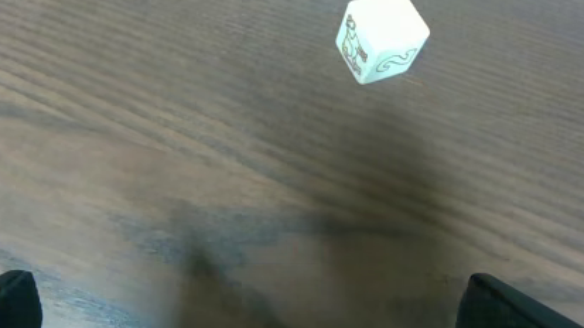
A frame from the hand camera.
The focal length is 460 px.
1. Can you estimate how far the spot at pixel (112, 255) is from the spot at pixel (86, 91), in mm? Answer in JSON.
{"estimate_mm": 80}
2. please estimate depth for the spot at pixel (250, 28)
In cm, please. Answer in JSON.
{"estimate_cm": 23.7}
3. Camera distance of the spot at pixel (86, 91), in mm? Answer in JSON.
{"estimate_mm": 209}
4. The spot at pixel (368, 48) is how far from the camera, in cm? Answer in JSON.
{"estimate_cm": 21.1}
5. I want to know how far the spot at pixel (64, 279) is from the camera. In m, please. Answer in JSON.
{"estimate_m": 0.177}
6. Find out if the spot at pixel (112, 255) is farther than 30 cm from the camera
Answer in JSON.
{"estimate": false}
